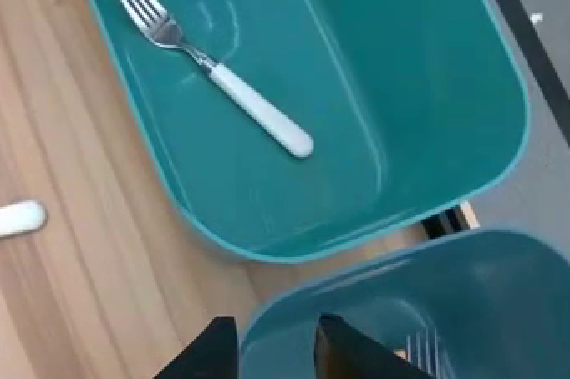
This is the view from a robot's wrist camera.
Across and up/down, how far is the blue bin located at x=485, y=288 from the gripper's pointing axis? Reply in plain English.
The alignment correction needed for the blue bin located at x=485, y=288 in the end effector's frame is 132 mm to the right and 73 mm down.
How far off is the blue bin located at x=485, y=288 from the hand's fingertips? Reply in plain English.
The straight-line distance between the gripper tips and the blue bin located at x=485, y=288 is 234 mm.
